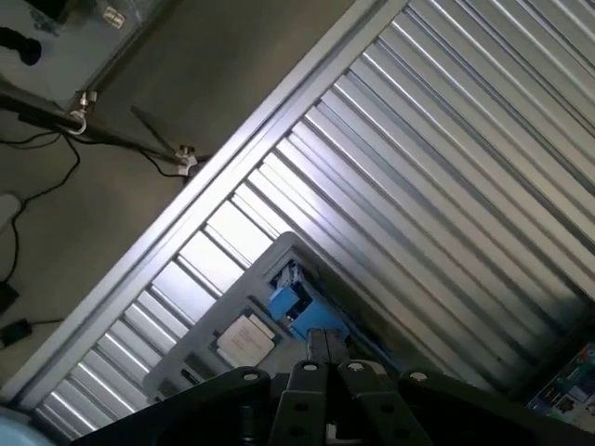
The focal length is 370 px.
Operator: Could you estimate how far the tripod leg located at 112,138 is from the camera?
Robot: 45.6 cm
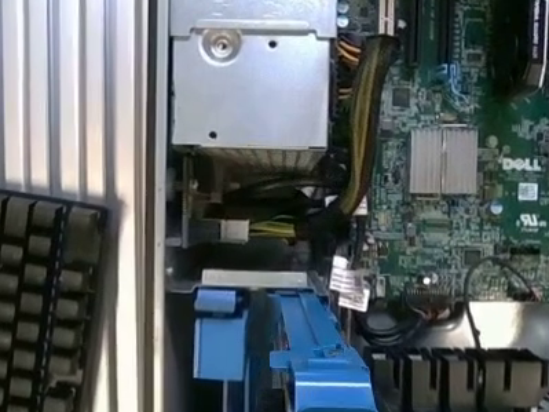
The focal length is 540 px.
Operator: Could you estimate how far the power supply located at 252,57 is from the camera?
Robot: 22.0 cm
